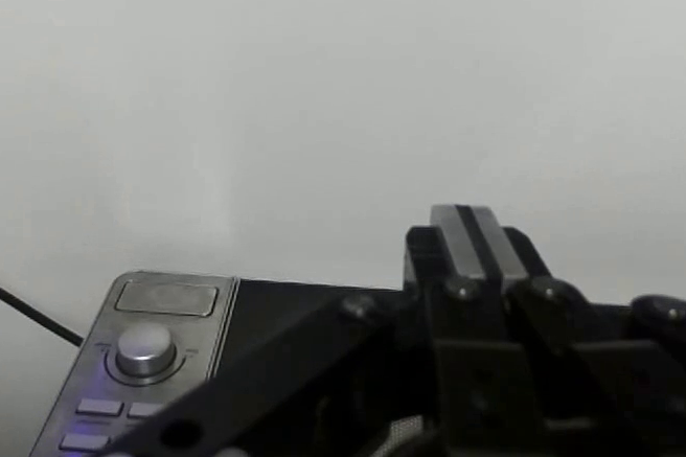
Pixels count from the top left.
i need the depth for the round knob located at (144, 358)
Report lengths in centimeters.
Approx. 38.9 centimeters.
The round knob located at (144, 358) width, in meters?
Approx. 0.031 meters.
